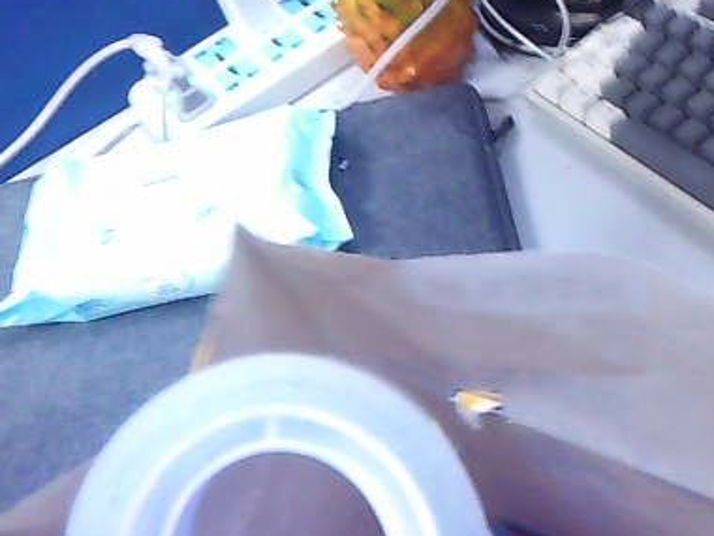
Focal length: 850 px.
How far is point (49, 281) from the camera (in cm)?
54.2
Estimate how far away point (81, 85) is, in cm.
69.2
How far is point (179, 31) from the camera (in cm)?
71.9
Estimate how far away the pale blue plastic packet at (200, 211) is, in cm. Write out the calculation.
Real size ~ 21.0 cm
Edge pixels: (17, 259), (327, 179)
Size in the image = sqrt((327 - 17)**2 + (259 - 179)**2) = 320 px
Distance = focal length * real size / size in the image = 850 * 21.0 / 320 = 55.8 cm
